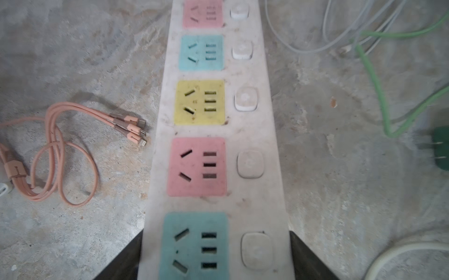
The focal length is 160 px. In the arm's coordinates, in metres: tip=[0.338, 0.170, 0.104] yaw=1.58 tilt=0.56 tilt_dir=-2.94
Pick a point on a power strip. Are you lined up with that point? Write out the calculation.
Power strip: pixel (215, 229)
Spot straight below the gripper: (214, 241)
Offset right in the picture ≈ 0.002 m
Offset up in the picture ≈ 0.011 m
Picture right, in the arm's axes = (cos(yaw), sin(yaw)) = (cos(1.58), sin(1.58)) = (-0.009, 1.000)
Picture up, in the arm's axes = (-sin(yaw), cos(yaw)) = (-1.000, -0.009)
Move = offset right · picture right + offset up · picture up = 0.002 · (-0.009, 1.000) + 0.011 · (-1.000, -0.009) = (-0.011, 0.002) m
Goal = tip + move = (0.338, 0.170) + (-0.011, 0.002) = (0.327, 0.172) m
Distance to move = √((-0.011)² + 0.002²) = 0.011 m
Lined up (within 0.02 m)? 0.011 < 0.02, so yes
